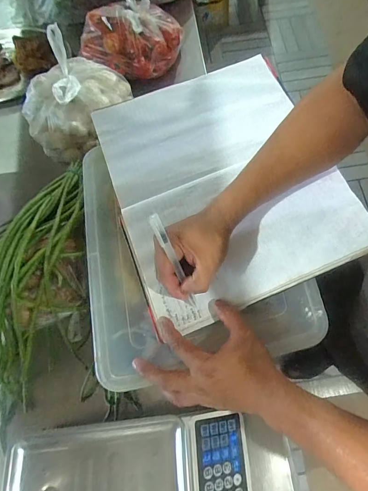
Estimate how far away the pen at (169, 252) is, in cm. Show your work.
Opposite edges: (148, 218), (195, 304)
True span across the view ≈ 11.6 cm
Span in pixels = √((195 - 148)² + (304 - 218)²) = 98 px
Focal length ≈ 320 px
Depth = focal length × true span / span in pixels = 320 × 11.6 / 98 = 37.9 cm
